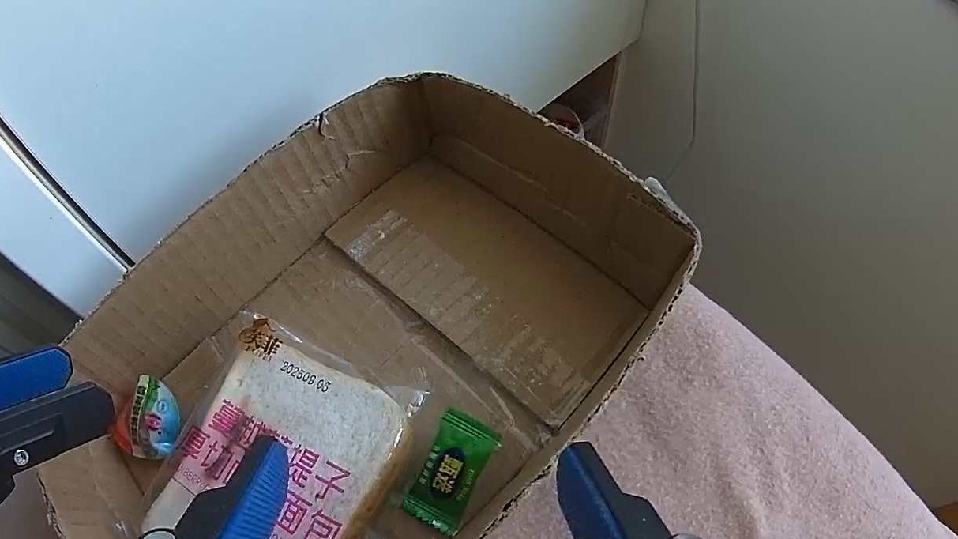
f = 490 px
Depth to the pink cloth at x=732, y=456, please.
A) 88 mm
B) 176 mm
-> B
Judging by the image, how wide do you think the green candy packet at x=452, y=472 is (mm)?
-> 22 mm.
From the small jelly cup at x=149, y=416, how far is the green candy packet at x=452, y=472?
A) 254 mm
B) 876 mm
C) 472 mm
D) 137 mm
-> D
From the camera's point of view, which is nearer: the wrapped bread slice at x=306, y=424 or the small jelly cup at x=149, y=416?
A) the small jelly cup
B) the wrapped bread slice
-> B
Hey, which is nearer the camera, the green candy packet at x=452, y=472 or the open cardboard box at x=258, y=203?
A) the open cardboard box
B) the green candy packet
-> B
